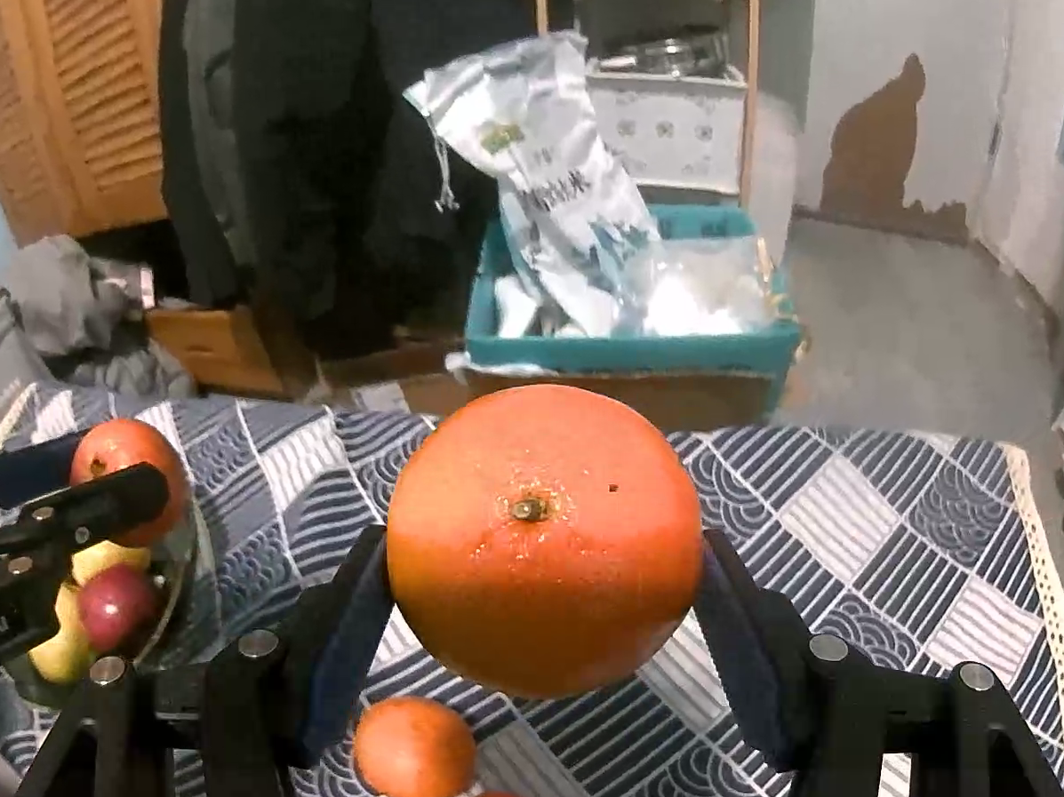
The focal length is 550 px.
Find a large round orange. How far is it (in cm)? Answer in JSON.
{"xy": [543, 520], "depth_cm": 9.5}
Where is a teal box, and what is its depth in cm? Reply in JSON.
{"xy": [765, 351], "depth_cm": 53.5}
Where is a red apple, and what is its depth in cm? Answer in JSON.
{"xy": [118, 600], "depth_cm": 26.8}
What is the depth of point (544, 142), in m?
0.570
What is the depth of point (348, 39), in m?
0.489
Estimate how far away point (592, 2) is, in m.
0.768
